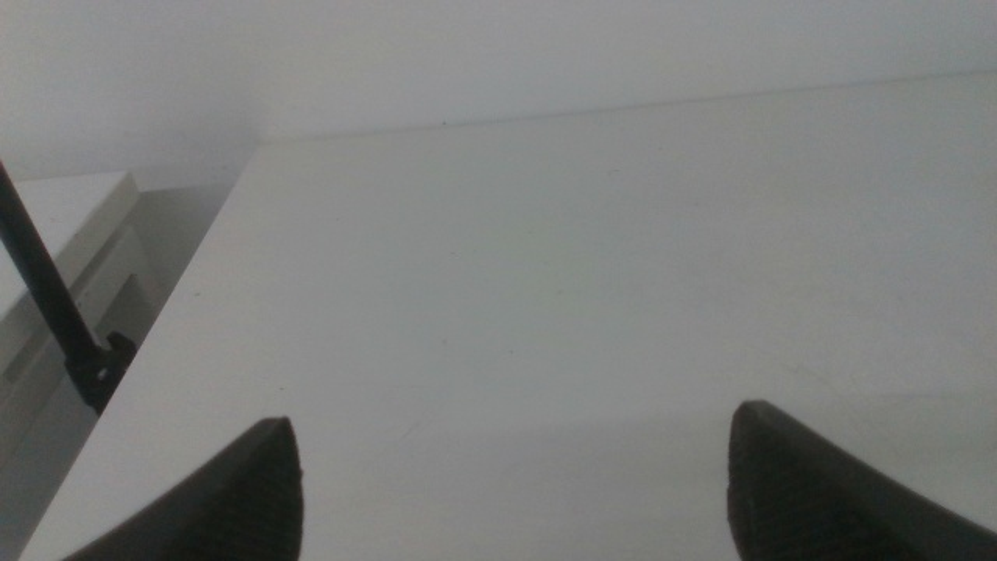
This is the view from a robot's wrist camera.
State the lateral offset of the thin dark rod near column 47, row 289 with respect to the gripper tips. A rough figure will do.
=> 0.28 m left
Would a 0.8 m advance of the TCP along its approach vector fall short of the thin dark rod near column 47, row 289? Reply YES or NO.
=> NO
